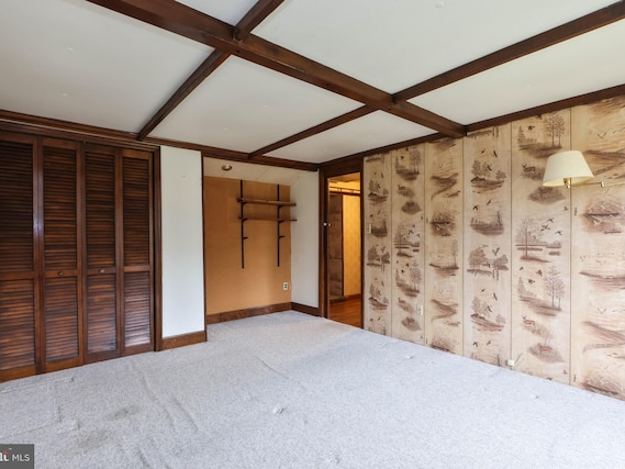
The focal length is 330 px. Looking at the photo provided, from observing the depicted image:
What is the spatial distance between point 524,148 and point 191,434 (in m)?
3.51

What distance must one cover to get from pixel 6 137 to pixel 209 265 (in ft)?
8.64

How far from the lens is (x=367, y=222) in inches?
177

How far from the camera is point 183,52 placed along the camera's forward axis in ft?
6.47

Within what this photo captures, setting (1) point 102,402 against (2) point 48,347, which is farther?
(2) point 48,347

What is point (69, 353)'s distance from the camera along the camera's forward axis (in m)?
3.21

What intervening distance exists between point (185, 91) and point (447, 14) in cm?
177

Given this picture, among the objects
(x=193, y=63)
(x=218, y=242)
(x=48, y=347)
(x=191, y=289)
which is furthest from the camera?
(x=218, y=242)

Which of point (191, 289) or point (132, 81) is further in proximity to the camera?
point (191, 289)

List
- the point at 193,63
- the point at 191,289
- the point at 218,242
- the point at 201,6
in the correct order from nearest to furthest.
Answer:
the point at 201,6 → the point at 193,63 → the point at 191,289 → the point at 218,242

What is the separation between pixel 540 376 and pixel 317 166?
12.3 feet

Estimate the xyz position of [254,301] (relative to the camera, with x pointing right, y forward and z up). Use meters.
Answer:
(-0.94, 5.31, -1.08)

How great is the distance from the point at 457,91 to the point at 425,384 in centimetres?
240

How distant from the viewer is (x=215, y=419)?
229 cm

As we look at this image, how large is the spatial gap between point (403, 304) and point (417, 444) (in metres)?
2.09

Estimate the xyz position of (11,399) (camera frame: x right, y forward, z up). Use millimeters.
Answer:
(-2365, 2583, -1294)

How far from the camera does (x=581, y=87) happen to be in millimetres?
2523

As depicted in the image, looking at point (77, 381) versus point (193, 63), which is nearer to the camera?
point (193, 63)

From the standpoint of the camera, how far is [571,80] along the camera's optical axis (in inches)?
94.8

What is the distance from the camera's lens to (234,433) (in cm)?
212

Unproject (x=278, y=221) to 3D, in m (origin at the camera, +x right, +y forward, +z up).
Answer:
(-0.58, 5.60, 0.22)

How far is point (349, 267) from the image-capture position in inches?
264

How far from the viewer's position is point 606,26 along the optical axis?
1.76 metres
